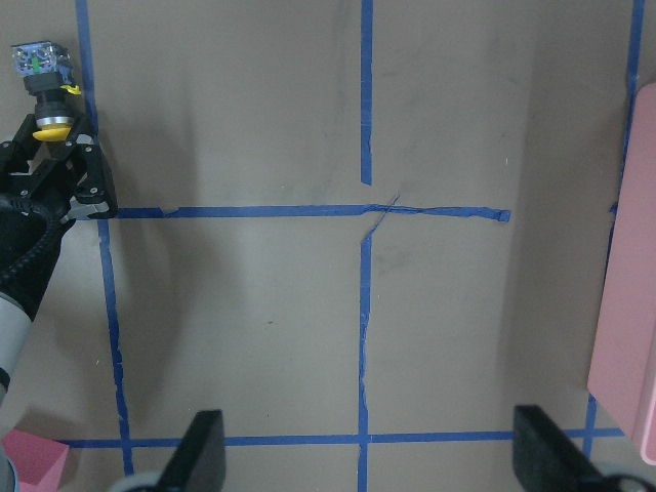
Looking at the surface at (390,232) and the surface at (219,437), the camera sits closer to the surface at (219,437).
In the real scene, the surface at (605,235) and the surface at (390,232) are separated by 8 inches, point to point.
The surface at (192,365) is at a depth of 18 inches.
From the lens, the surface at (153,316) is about 18 inches away.
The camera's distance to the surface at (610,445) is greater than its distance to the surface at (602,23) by 4 inches.
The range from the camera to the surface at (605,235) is 18 inches.
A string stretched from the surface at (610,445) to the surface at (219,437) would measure 20 inches.
